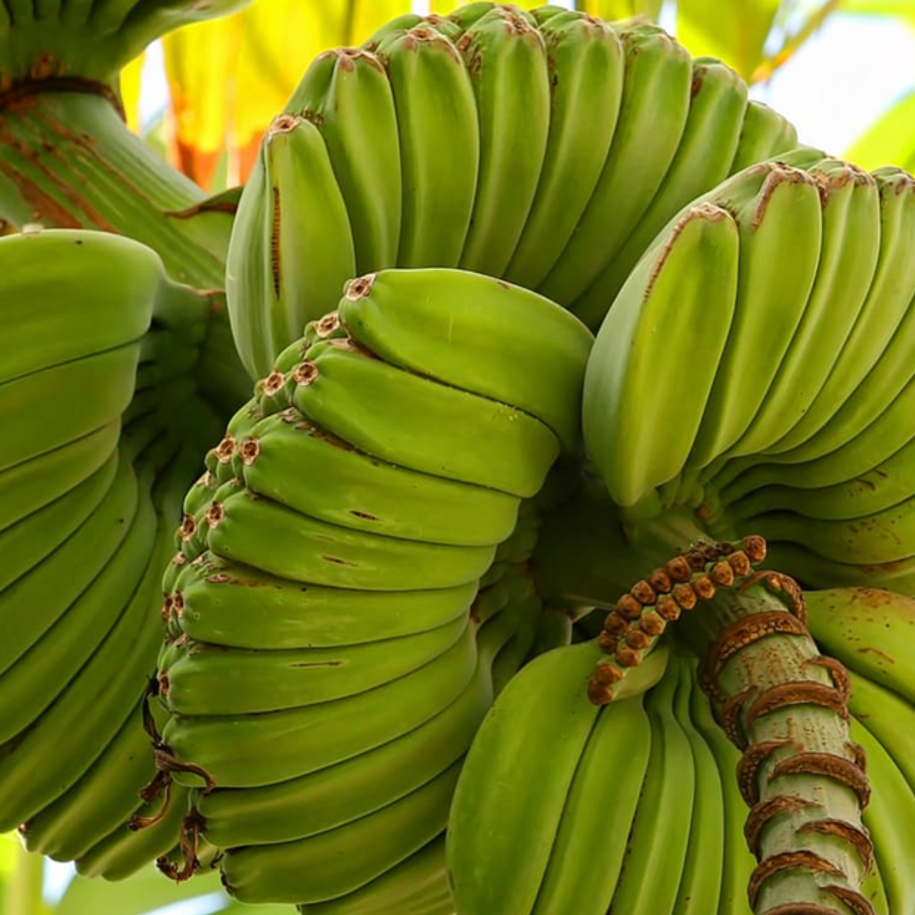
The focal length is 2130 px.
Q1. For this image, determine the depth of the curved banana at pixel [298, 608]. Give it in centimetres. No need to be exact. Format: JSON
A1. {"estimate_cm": 110}

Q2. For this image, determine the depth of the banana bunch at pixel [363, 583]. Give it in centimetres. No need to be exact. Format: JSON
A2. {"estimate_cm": 111}

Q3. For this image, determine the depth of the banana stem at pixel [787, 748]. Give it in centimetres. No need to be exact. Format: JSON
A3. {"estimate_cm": 105}

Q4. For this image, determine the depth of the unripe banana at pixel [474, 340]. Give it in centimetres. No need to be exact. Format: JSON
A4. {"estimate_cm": 114}

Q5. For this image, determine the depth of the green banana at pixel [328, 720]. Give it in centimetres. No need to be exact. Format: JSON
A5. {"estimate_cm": 113}

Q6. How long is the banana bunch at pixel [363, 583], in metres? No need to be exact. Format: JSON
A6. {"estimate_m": 0.35}

